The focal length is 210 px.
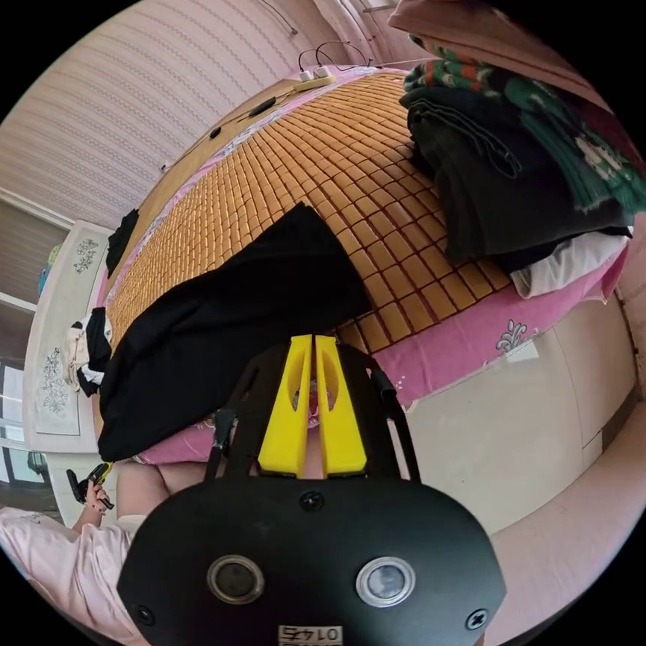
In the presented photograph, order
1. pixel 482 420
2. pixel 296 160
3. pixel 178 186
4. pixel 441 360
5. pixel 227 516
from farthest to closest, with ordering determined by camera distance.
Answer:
pixel 178 186 > pixel 482 420 > pixel 296 160 > pixel 441 360 > pixel 227 516

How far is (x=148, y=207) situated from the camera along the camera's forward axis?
38.07 inches

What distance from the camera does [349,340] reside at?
0.219 m

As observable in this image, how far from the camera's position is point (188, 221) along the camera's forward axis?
500 millimetres

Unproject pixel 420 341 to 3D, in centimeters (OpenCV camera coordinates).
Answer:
(9.6, 1.7, 19.1)

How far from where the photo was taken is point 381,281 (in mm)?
221

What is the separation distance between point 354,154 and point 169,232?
63.0 centimetres

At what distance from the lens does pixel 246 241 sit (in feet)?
1.095

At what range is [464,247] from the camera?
0.158m

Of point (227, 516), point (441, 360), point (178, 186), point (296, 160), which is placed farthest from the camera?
point (178, 186)

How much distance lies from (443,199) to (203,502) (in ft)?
0.924

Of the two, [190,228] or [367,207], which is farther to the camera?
[190,228]

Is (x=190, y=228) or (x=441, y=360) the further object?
(x=190, y=228)

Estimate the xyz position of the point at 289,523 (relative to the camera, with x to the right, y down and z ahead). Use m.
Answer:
(-0.007, 0.047, 0.035)

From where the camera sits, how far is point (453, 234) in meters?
0.176

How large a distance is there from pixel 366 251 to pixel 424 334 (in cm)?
11.7

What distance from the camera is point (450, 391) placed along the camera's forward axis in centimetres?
59.1

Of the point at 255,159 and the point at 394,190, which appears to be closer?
the point at 394,190

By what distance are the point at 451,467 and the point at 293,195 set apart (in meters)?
0.862

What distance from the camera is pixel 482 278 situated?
17.4 cm

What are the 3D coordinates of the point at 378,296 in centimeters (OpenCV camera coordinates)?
(5.9, -2.9, 21.8)

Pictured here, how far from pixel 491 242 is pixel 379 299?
0.123m

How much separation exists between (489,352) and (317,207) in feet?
0.973
